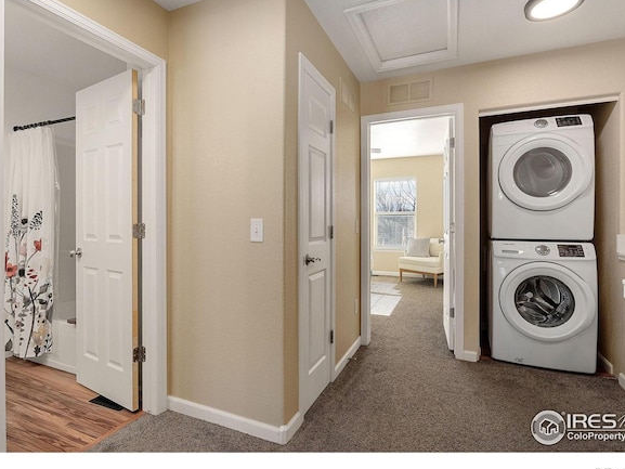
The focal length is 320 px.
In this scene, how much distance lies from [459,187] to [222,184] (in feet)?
6.26

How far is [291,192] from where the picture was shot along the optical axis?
5.49 feet

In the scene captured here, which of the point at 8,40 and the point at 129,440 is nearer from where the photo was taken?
the point at 129,440

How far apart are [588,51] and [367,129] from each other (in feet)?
5.48

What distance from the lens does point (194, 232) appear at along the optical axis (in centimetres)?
185

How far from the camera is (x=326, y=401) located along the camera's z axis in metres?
2.02

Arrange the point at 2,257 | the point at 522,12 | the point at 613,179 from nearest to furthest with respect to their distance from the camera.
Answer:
1. the point at 2,257
2. the point at 522,12
3. the point at 613,179

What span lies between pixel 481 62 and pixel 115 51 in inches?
101

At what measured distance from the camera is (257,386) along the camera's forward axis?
1681mm

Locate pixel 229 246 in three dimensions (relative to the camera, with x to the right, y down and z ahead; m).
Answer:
(-0.45, 0.06, 1.75)

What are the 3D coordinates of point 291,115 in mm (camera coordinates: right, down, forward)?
(-107, -625, 1669)

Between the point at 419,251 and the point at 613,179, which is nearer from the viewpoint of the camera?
the point at 613,179

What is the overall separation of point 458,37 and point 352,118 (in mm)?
936

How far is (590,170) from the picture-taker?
2.29m

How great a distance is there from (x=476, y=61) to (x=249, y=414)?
9.77ft

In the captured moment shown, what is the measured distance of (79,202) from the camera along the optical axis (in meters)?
2.14

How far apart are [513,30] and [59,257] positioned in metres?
3.86

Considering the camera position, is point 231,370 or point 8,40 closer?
point 231,370

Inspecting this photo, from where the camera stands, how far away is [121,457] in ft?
4.60

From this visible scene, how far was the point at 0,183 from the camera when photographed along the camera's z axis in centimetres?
120

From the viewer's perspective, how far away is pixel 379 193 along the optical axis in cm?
680

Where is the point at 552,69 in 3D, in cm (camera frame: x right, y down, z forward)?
(181, -124, 237)

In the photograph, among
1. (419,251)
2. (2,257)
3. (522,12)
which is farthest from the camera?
(419,251)
